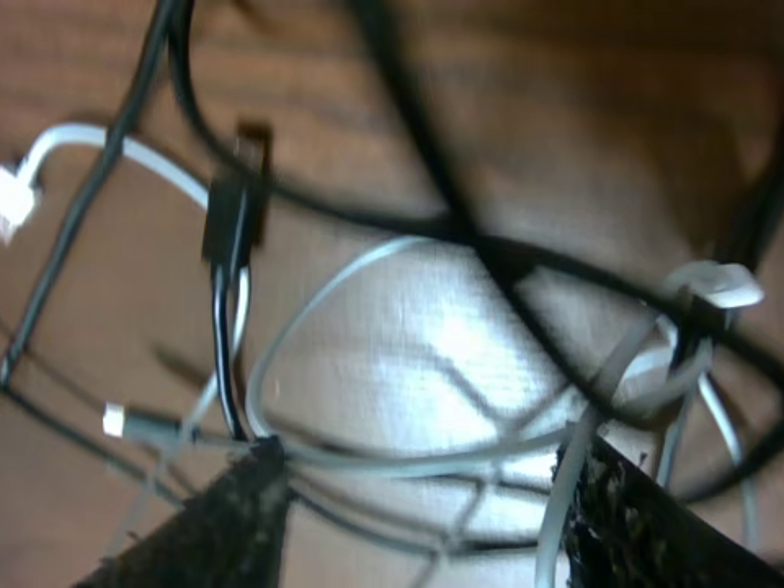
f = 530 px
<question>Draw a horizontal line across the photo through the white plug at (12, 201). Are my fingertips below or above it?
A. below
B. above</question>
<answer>A.</answer>
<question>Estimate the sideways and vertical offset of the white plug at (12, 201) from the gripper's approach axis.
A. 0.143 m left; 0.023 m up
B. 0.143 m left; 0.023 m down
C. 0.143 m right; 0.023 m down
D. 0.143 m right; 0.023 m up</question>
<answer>A.</answer>
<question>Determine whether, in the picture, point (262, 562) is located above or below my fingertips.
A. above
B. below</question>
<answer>B.</answer>
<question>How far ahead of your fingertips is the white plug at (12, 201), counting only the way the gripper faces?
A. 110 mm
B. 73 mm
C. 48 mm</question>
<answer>A.</answer>
